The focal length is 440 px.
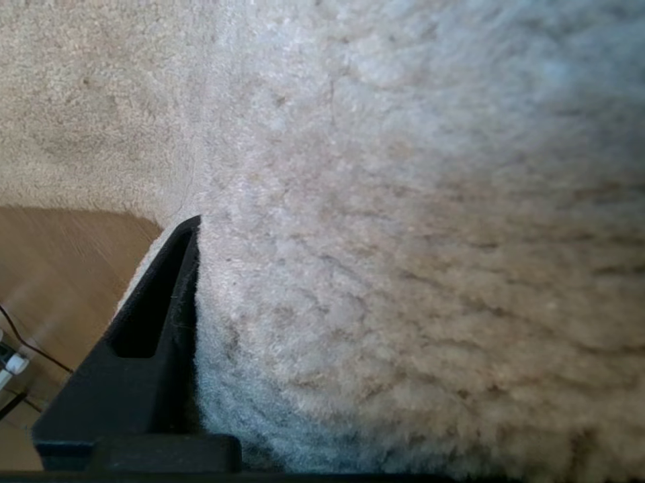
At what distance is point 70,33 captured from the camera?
0.246m

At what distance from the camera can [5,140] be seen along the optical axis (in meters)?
0.335

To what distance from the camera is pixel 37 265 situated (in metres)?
0.526

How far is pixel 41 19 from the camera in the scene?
249mm

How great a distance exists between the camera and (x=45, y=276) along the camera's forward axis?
1.771ft

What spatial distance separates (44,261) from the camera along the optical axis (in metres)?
0.511

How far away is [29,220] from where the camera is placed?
0.453 m

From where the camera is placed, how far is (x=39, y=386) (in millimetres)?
1159

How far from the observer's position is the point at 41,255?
0.500 m
